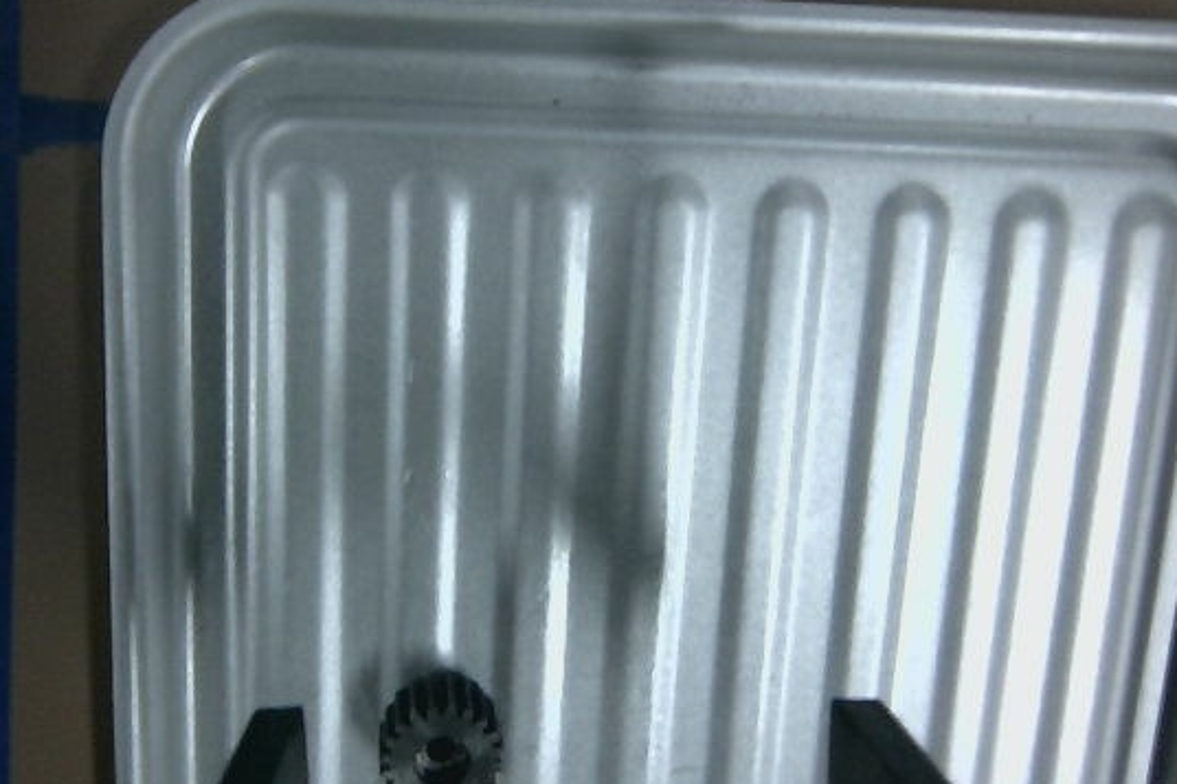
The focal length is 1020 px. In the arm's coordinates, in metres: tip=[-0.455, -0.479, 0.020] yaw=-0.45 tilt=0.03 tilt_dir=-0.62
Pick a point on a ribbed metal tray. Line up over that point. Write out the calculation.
Ribbed metal tray: at (686, 372)
Going straight down, the gripper lands at: (549, 674)
Offset right in the image: about 0.024 m
Offset up in the image: about 0.055 m
Image right, in the arm's axes = (cos(yaw), sin(yaw)) = (cos(-0.45), sin(-0.45)) = (0.900, -0.435)
Image up, in the arm's axes = (-sin(yaw), cos(yaw)) = (0.435, 0.900)
Move = offset right * image right + offset up * image up = 0.024 * (0.900, -0.435) + 0.055 * (0.435, 0.900) = (0.046, 0.039) m
New position = tip + move = (-0.455, -0.479) + (0.046, 0.039) = (-0.409, -0.440) m
Distance to move = sqrt(0.046^2 + 0.039^2) = 0.060 m
Lined up already (within 0.02 m)? 0.060 >= 0.02, so no
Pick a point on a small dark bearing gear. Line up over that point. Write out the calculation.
Small dark bearing gear: at (442, 741)
Going straight down, the gripper lands at: (549, 674)
Offset right in the image: about -0.019 m
Offset up in the image: about -0.008 m
Image right, in the arm's axes = (cos(yaw), sin(yaw)) = (cos(-0.45), sin(-0.45)) = (0.900, -0.435)
Image up, in the arm's axes = (-sin(yaw), cos(yaw)) = (0.435, 0.900)
Move = offset right * image right + offset up * image up = -0.019 * (0.900, -0.435) + (-0.008) * (0.435, 0.900) = (-0.021, 0.001) m
New position = tip + move = (-0.455, -0.479) + (-0.021, 0.001) = (-0.476, -0.478) m
Distance to move = sqrt((-0.021)^2 + 0.001^2) = 0.021 m
Lined up already (within 0.02 m)? 0.021 >= 0.02, so no
